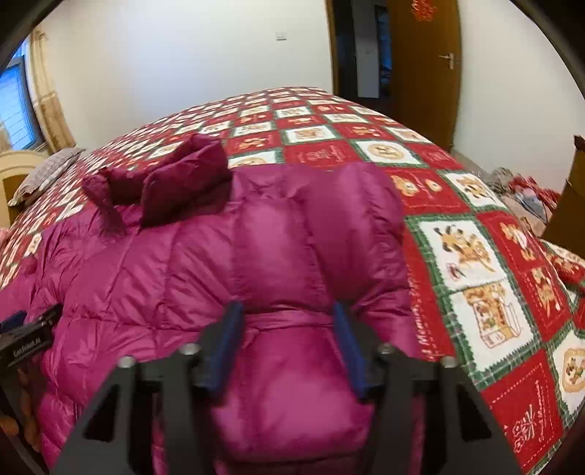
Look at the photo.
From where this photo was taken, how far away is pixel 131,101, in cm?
Around 134.7 centimeters.
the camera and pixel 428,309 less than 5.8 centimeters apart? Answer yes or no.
No
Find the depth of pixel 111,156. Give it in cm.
About 56.0 centimeters from the camera.
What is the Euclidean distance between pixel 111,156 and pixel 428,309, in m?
Just about 0.908 meters.
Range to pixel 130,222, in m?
Roughly 0.189 meters from the viewpoint.
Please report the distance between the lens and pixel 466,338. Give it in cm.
Depth: 9.7 centimeters.
